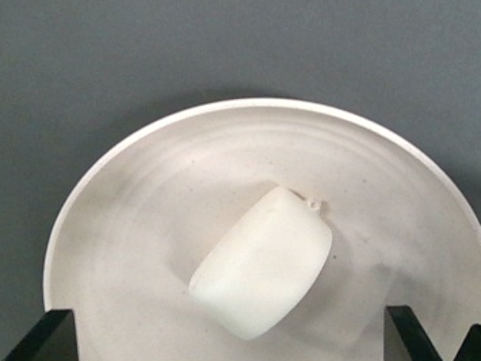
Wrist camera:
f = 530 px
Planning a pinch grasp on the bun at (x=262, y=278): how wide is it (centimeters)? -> I'd say 4.2 cm.
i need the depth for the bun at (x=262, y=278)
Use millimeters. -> The camera is 220 mm from the bun at (x=262, y=278).
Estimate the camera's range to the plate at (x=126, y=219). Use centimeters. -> Maybe 23.2 cm.
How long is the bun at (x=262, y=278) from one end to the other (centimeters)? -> Somewhere around 6.7 cm.
